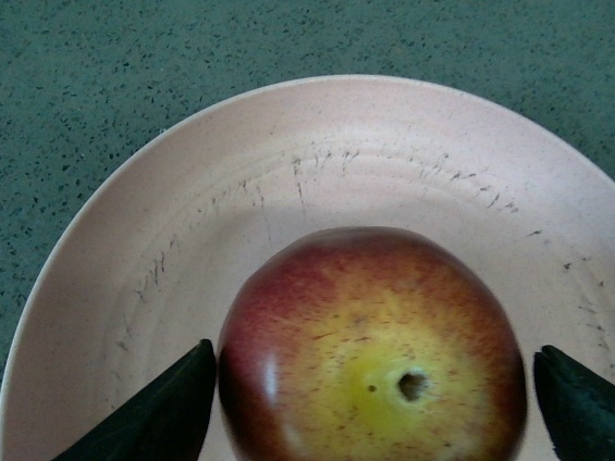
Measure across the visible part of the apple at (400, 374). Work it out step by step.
True size ~ 6.5 cm
Opposite edges: (219, 374), (524, 374)
Size in the image = 524 - 219 = 305 px
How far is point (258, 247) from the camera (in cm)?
16.5
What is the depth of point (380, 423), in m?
0.082
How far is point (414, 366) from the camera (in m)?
0.085
